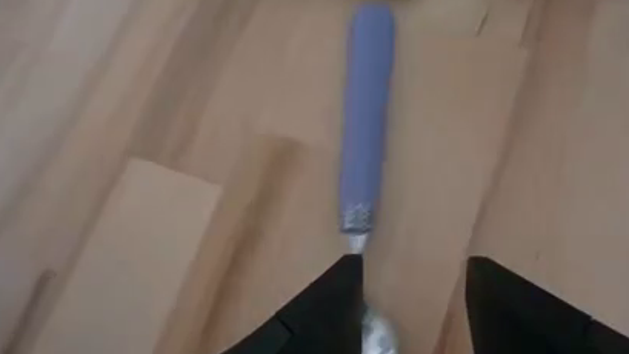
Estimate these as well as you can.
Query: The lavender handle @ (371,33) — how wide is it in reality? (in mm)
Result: 16
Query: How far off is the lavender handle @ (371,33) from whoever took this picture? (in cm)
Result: 19.9
